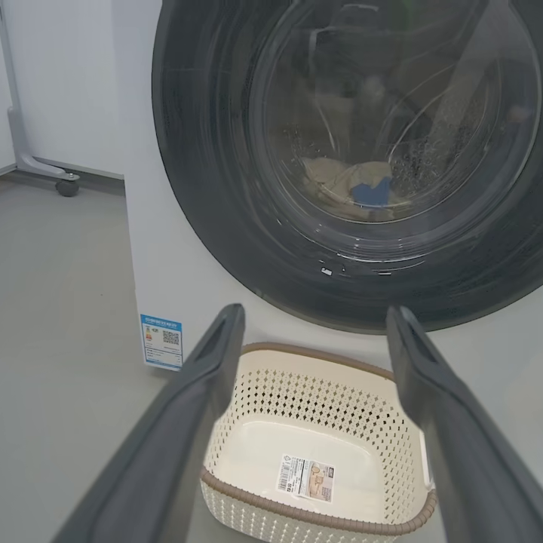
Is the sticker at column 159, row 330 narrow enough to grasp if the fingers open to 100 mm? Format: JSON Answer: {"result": true}
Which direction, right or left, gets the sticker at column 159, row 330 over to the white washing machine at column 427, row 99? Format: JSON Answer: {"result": "right"}
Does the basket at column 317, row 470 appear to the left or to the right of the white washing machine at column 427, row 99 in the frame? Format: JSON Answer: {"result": "left"}
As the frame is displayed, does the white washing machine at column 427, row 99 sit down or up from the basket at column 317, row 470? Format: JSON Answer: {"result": "up"}
